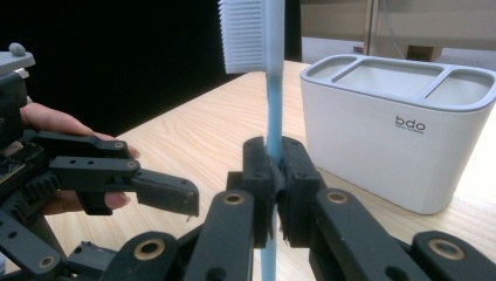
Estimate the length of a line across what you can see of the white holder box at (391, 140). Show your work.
Actual size ≈ 13.1 cm
Opposite edges: (386, 198), (400, 60)
Apparent size = √((400 - 386)² + (198 - 60)²) = 139 px
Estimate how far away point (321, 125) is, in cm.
25.7
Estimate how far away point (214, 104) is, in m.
0.492
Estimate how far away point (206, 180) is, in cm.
31.7
